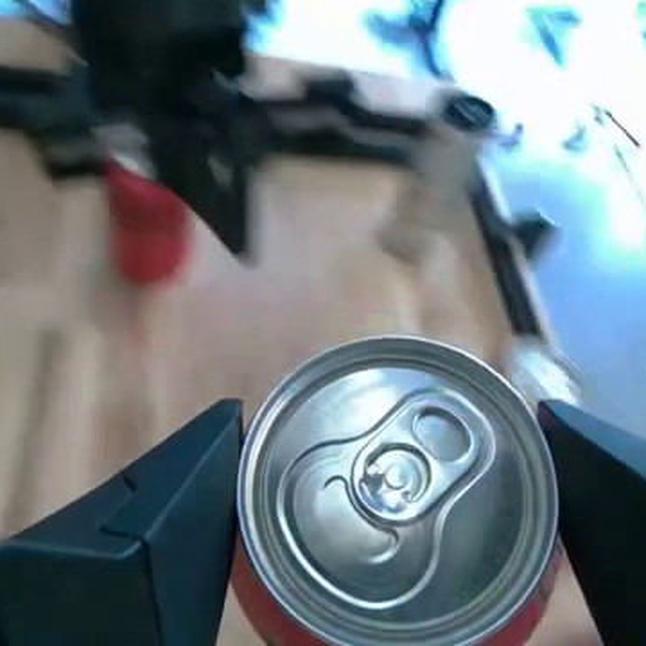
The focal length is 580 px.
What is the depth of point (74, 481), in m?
0.393
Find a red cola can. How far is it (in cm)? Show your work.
Pixel: (397, 553)
Edge pixels: (238, 492), (556, 489)
Apparent size = √((556 - 238)² + (492 - 489)²) = 318 px
Actual size ≈ 5.1 cm
Depth = focal length × actual size / apparent size = 580 × 5.1 / 318 = 9.3 cm
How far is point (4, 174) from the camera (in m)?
0.522
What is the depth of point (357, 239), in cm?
58.2
